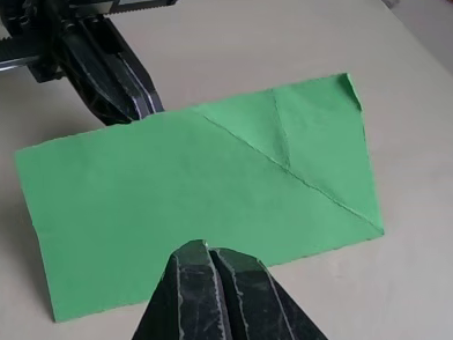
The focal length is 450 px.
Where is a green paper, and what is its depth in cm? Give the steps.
Location: (264, 175)
Endpoints: (38, 235), (367, 153)
Size in the image = √((367 − 38)² + (235 − 153)²) = 339 px
Physical size ≈ 14.7 cm
Depth = focal length × physical size ÷ size in the image = 450 × 14.7 ÷ 339 = 19.5 cm
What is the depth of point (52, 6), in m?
0.200
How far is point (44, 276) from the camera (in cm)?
19.4
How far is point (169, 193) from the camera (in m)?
0.189
